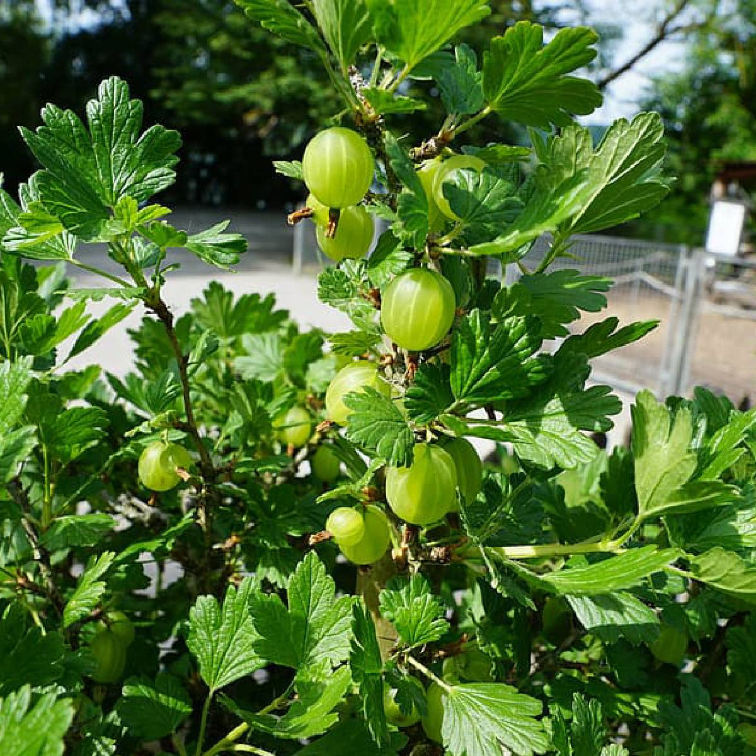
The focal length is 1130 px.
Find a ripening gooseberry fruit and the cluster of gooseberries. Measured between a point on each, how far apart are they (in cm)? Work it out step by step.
Ripening gooseberry fruit: pixel (423, 485), depth: about 26.9 cm
Cluster of gooseberries: pixel (401, 324), depth: about 26.4 cm
Offset in the image plane: about 3.8 cm
Depth offset = 26.9 - 26.4 = 0.5 cm
Total distance = sqrt(offset in the image plane^2 + depth offset^2) = sqrt(3.8^2 + 0.5^2) = 3.8 cm
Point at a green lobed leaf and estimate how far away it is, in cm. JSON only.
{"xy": [99, 158], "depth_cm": 28.7}
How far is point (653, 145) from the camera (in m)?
0.257
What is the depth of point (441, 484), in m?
0.270
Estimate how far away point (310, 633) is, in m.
0.284
